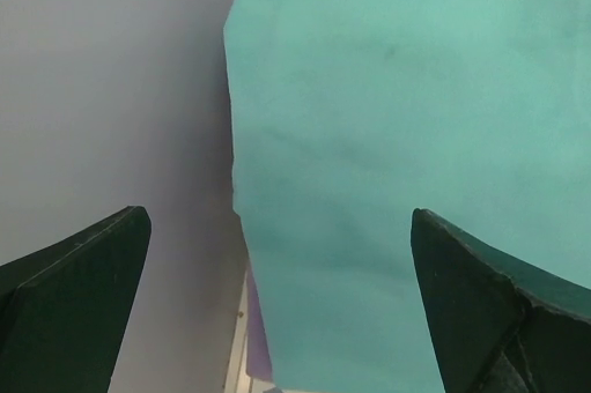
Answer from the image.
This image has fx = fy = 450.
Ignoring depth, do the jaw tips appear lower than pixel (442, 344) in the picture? Nope
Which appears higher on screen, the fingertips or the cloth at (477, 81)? The cloth at (477, 81)
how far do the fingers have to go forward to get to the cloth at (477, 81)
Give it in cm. 9.2
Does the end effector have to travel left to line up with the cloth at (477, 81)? Nope
